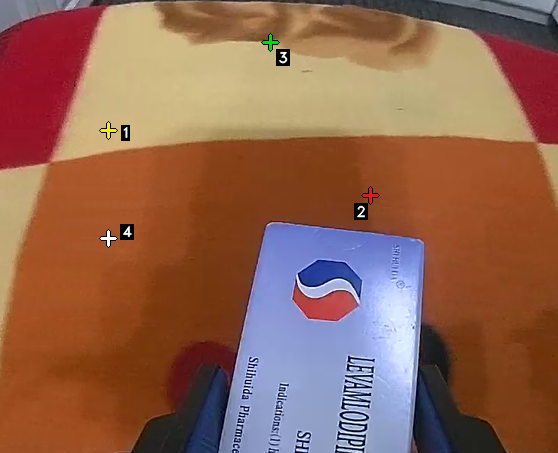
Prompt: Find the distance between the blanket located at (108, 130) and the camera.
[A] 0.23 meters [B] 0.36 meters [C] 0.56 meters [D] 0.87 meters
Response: [A]

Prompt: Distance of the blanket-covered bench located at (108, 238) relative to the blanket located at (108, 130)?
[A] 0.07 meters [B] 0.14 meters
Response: [A]

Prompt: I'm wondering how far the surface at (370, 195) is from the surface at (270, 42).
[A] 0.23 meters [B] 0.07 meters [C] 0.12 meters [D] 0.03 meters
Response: [C]

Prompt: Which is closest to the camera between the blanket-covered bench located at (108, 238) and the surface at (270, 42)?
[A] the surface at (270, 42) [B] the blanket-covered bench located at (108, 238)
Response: [B]

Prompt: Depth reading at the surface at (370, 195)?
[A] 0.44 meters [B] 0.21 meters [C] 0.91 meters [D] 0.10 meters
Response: [B]

